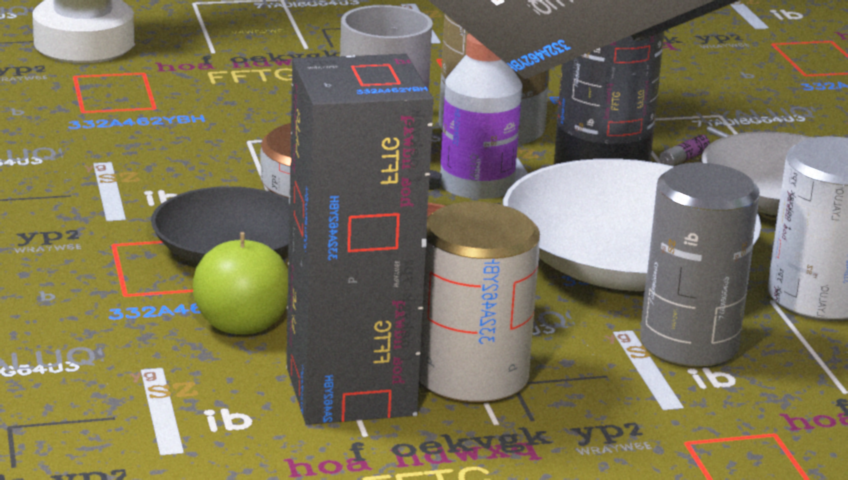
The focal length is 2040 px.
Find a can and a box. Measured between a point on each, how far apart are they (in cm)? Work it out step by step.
Can: pixel (699, 264), depth ≈ 130.3 cm
Box: pixel (357, 235), depth ≈ 120.5 cm
Gap across the image ≈ 21.6 cm
Depth gap = 130.3 - 120.5 = 9.8 cm
Distance = √(gap across the image² + depth gap²) = √(21.6² + 9.8²) = 23.7 cm
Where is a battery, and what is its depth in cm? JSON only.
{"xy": [684, 151], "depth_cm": 162.5}
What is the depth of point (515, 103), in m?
1.53
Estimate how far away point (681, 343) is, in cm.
133.0
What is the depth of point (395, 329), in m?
1.24
